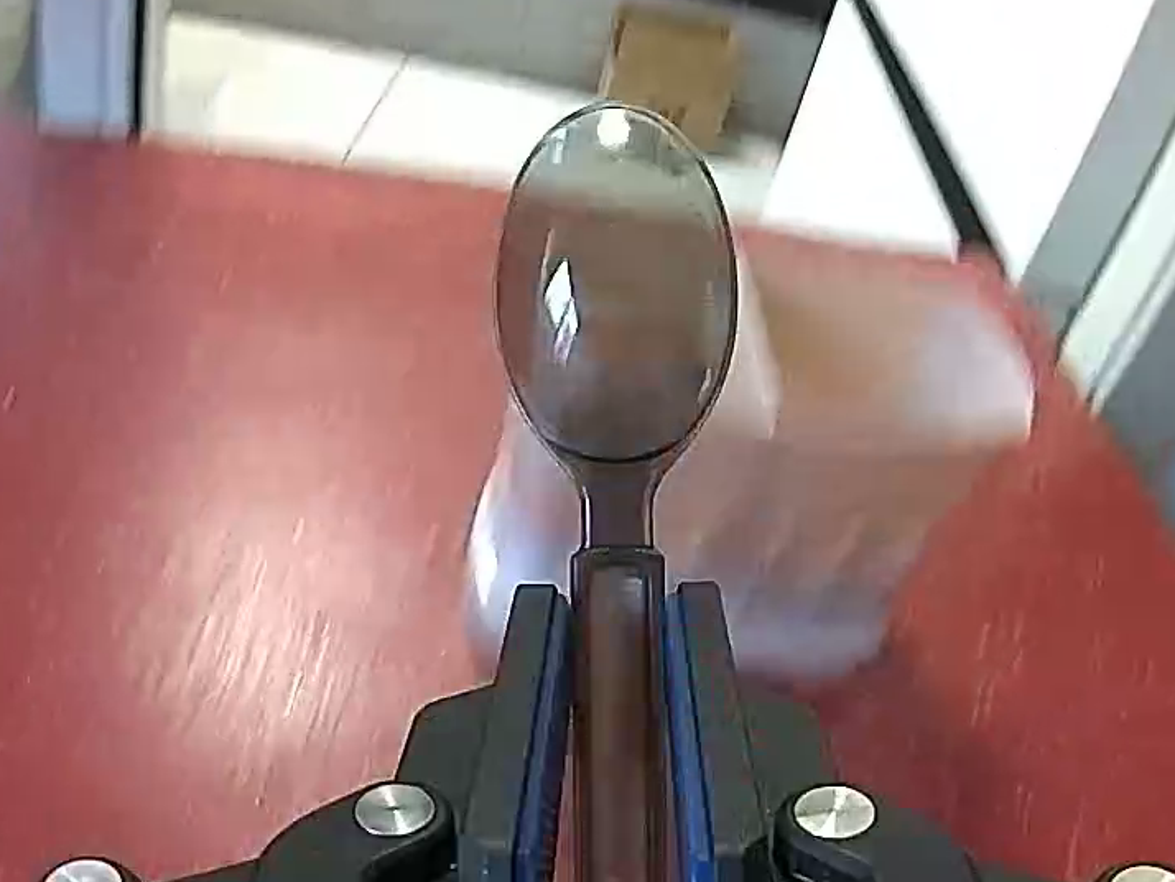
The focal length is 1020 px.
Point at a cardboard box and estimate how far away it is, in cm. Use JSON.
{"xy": [668, 63], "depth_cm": 175.0}
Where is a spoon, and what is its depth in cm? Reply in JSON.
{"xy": [613, 234], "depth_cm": 12.8}
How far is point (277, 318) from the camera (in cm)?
39.2
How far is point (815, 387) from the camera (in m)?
0.230
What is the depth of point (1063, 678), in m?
0.330
